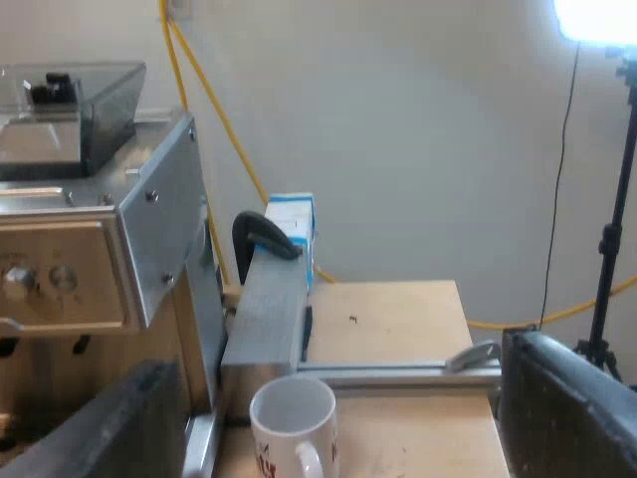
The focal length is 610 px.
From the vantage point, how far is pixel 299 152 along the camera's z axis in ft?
4.086

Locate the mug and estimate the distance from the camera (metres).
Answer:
[294, 423], 0.613 metres

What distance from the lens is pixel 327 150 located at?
1.243m

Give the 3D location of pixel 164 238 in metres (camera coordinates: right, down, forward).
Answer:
(-0.136, -0.010, 0.508)

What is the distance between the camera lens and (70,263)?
1.407ft

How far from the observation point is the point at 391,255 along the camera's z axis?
4.422 feet

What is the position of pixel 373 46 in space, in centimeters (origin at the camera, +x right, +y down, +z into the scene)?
(8.6, -38.0, 114.0)

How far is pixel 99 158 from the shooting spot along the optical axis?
47.9 centimetres

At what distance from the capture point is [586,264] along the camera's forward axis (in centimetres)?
132.5

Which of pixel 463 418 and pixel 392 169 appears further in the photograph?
pixel 392 169

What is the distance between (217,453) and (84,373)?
0.524ft

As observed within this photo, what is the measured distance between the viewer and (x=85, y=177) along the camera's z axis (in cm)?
46.4

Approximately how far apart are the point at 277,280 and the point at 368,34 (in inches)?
22.06

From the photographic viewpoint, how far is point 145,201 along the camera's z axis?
0.466m

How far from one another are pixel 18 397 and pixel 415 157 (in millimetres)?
864

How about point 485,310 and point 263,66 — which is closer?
point 263,66

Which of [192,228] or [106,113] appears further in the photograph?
[192,228]

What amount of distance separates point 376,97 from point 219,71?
306 mm
